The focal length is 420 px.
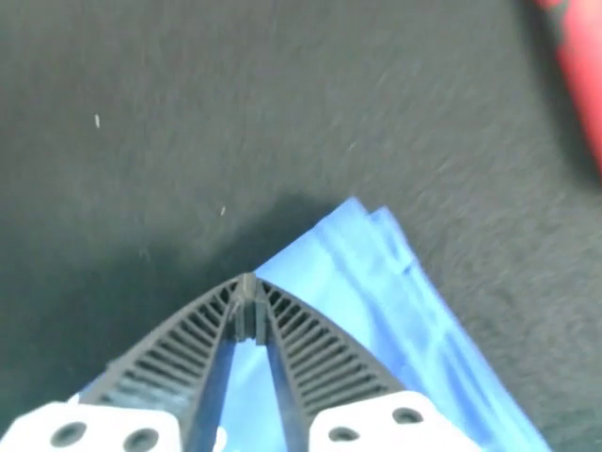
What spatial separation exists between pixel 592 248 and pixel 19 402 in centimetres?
24.5

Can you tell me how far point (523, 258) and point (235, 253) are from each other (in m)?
0.116

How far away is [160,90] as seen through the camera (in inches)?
8.31

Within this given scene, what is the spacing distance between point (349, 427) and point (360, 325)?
0.085 m

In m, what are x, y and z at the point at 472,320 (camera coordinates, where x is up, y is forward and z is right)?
(-0.036, 0.163, 0.066)

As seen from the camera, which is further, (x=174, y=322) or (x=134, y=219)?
(x=134, y=219)

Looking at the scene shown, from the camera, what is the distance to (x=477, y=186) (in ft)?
0.572

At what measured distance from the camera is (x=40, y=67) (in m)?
0.226

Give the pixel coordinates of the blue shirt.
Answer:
[376, 282]

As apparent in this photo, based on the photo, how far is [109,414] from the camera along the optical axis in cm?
7.3

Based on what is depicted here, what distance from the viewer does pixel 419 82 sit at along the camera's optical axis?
0.624 ft

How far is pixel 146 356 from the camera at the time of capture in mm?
89

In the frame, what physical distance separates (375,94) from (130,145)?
0.119 m

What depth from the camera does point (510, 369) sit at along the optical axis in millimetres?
156

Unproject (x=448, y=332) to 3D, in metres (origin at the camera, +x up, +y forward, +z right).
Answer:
(-0.040, 0.160, 0.055)

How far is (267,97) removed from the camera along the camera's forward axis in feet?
0.658

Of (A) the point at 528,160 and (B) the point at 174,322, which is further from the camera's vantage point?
(A) the point at 528,160

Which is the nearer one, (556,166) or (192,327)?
(192,327)
